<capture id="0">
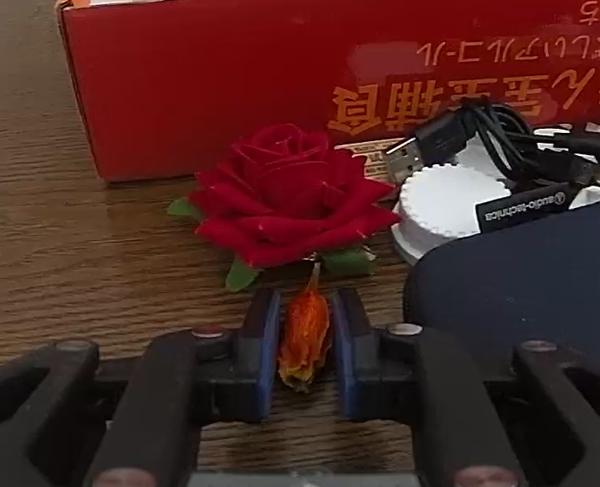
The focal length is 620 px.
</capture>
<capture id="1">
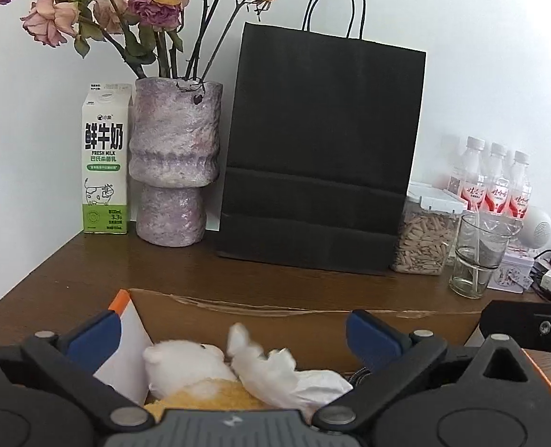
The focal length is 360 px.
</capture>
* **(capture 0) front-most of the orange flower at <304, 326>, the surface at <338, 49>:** The orange flower at <304, 326>
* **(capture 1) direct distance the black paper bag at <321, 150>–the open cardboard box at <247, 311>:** 26.8 cm
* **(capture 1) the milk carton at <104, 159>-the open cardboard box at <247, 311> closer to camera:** The open cardboard box
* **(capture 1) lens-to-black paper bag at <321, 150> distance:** 46.0 cm
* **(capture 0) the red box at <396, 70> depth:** 20.2 cm
